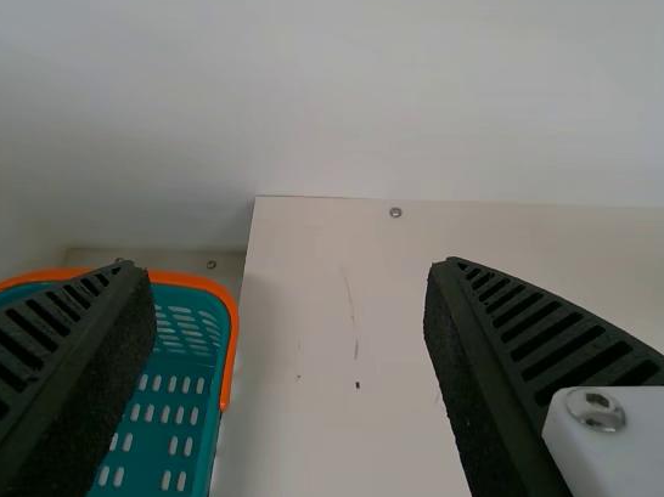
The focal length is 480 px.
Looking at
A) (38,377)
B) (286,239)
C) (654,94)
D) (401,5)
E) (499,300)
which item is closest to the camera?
(38,377)

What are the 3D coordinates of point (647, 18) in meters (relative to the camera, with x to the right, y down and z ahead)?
(0.260, -0.189, 0.384)

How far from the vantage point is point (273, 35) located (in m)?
0.408

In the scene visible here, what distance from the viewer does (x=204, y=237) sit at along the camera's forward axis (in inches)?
26.52

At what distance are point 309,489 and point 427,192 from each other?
346mm

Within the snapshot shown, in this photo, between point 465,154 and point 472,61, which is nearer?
point 472,61

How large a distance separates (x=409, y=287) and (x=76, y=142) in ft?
1.338

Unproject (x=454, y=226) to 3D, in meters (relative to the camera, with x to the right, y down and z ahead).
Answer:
(0.146, -0.026, 0.568)

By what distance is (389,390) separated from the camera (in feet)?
1.543

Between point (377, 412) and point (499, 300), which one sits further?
point (377, 412)

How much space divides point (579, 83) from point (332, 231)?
29.6cm

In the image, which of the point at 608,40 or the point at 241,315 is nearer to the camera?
the point at 608,40

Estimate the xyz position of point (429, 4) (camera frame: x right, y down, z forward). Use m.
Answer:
(0.080, -0.200, 0.380)

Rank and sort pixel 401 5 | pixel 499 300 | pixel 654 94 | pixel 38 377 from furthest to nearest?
1. pixel 654 94
2. pixel 401 5
3. pixel 499 300
4. pixel 38 377

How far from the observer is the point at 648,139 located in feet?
1.603

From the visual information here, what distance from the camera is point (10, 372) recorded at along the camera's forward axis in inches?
3.05

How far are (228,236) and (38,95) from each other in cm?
28.9

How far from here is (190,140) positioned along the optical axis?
0.517 metres

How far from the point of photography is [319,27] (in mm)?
400

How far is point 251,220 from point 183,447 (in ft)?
0.961

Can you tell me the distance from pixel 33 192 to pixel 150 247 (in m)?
0.168

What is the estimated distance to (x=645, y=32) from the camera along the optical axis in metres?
0.393

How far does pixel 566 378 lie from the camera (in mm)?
80
